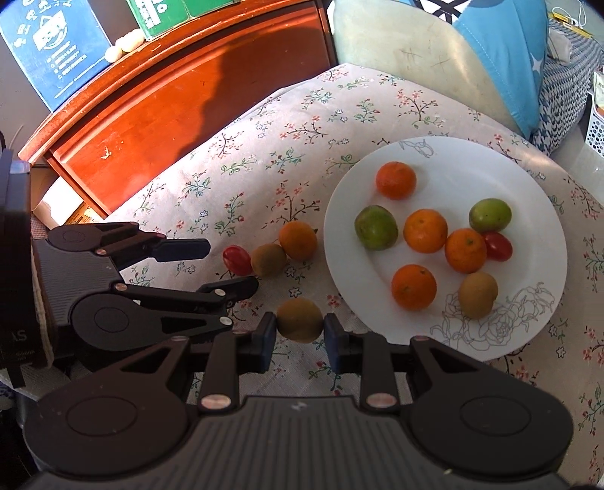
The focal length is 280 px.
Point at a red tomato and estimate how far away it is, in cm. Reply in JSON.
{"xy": [238, 261], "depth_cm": 21.9}
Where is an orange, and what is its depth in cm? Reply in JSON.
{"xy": [424, 232], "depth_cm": 17.5}
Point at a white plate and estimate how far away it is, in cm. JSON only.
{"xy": [458, 172], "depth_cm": 21.4}
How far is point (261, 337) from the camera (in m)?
0.104
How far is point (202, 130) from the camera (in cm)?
35.3
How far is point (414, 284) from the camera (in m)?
0.159
